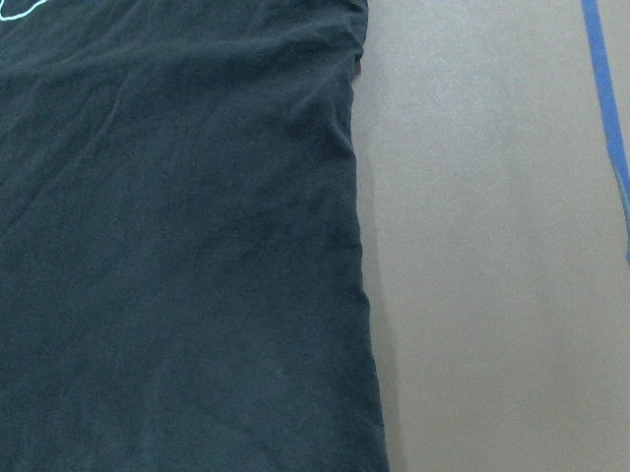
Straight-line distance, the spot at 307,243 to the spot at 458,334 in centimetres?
Estimated: 10.5 cm.
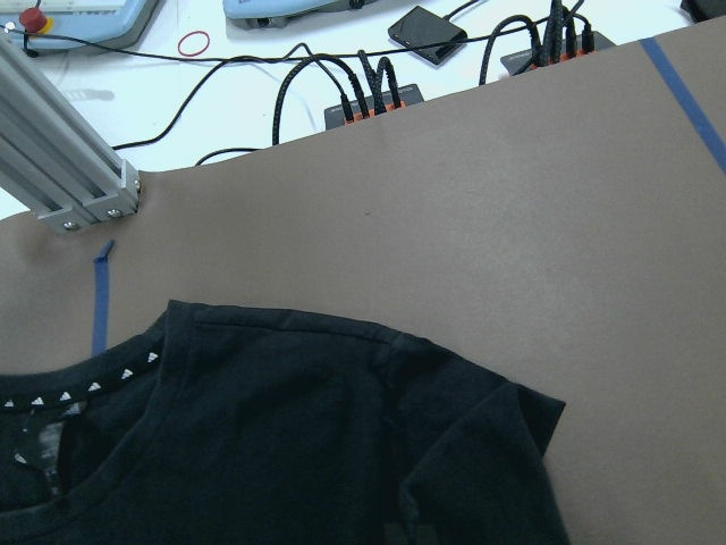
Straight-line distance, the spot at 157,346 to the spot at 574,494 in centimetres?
Estimated: 24.5 cm.
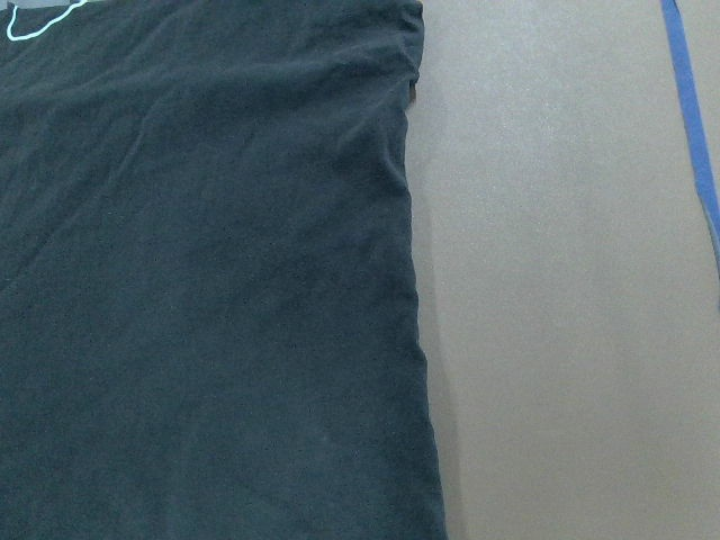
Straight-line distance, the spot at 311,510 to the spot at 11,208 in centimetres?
Estimated: 27.0 cm.
